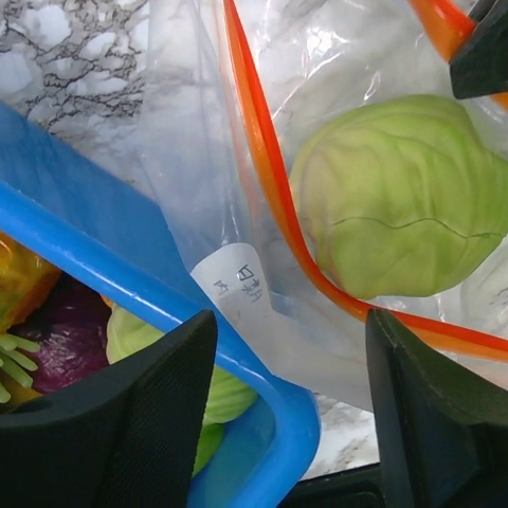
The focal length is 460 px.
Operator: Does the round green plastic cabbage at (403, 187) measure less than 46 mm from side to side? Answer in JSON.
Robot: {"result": false}
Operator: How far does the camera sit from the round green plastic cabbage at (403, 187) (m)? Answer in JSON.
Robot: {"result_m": 0.163}
